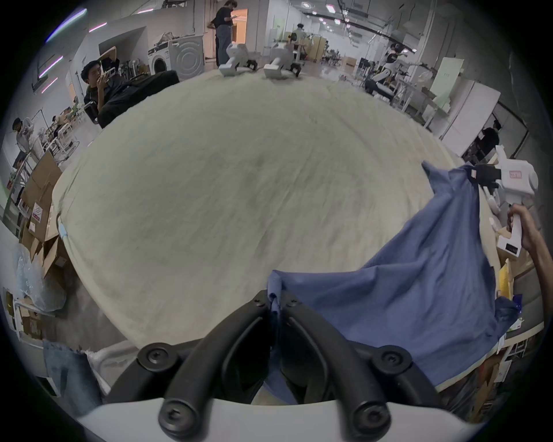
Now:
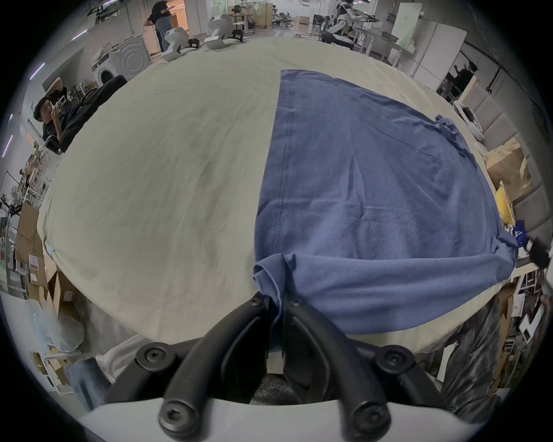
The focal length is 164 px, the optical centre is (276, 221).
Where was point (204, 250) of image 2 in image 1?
hidden
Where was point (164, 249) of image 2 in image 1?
[209, 304]
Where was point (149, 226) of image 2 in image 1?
[194, 276]
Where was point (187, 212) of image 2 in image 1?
[238, 277]
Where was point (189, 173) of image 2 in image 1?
[244, 235]
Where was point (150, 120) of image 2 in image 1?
[203, 148]
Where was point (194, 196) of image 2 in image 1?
[247, 263]
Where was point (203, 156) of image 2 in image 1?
[260, 222]
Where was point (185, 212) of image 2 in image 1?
[237, 276]
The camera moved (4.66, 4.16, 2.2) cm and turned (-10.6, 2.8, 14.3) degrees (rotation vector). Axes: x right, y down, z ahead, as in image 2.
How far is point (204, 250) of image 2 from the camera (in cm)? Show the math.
Match in image 1: hidden, so can't triangulate
Estimated depth ≈ 12.1 cm
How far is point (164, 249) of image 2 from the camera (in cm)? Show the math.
Match in image 1: (209, 304)
Lens distortion: too large to triangulate
Estimated depth ≈ 11.8 cm
